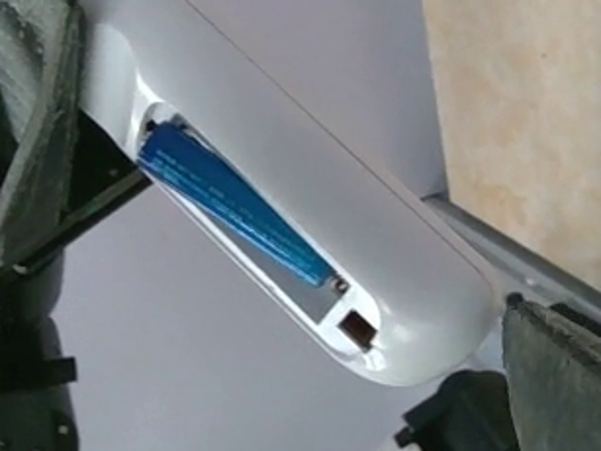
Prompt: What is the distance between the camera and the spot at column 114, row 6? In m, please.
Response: 0.157 metres

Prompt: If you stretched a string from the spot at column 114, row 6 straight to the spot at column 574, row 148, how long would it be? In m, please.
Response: 0.428 metres

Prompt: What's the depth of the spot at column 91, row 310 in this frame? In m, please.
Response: 0.720 metres

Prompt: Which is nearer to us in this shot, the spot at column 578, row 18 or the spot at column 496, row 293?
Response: the spot at column 496, row 293

